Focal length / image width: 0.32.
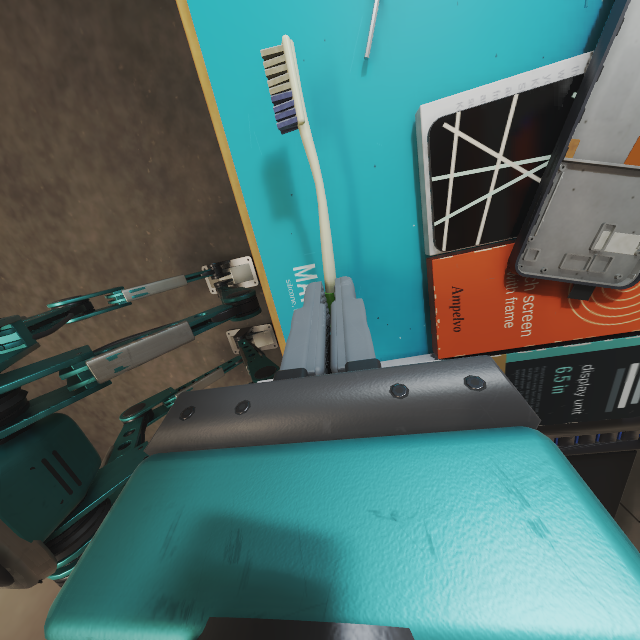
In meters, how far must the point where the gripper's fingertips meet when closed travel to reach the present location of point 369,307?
0.048

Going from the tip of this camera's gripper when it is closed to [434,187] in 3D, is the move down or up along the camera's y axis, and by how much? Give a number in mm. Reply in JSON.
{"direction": "up", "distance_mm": 67}

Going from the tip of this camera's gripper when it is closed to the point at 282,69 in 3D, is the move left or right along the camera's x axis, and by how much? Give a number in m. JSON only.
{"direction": "left", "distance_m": 0.026}

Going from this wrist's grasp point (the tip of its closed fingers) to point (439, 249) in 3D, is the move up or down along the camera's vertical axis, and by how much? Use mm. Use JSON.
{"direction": "up", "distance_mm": 33}

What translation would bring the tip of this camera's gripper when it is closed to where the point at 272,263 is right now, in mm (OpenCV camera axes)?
(-46, -30, 30)

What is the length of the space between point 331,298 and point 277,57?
0.119 metres

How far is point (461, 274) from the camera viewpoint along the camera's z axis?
0.160 m

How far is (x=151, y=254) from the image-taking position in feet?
3.014

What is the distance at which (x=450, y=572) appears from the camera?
33 millimetres

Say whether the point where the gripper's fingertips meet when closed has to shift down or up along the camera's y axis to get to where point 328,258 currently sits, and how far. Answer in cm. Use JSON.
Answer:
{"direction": "up", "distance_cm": 2.3}

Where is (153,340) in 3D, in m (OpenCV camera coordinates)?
(-0.266, 0.033, 0.370)

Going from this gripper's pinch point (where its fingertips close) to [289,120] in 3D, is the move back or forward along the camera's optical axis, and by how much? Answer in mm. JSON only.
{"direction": "back", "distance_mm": 36}

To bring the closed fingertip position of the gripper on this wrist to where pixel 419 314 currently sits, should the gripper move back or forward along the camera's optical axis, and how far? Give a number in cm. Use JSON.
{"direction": "forward", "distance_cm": 3.3}

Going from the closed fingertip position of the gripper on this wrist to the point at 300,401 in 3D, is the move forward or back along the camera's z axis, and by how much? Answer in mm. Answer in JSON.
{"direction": "back", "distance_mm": 90}

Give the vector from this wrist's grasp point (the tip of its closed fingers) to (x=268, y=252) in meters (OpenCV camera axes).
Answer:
(-0.048, -0.038, 0.027)

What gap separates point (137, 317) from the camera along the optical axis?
1029mm

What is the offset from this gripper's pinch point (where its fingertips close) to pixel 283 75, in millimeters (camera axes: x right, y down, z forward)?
(-26, -102, -42)

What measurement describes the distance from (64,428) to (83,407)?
4.516 ft

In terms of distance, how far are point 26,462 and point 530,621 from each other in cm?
45.3

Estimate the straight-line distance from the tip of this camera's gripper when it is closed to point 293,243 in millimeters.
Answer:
57
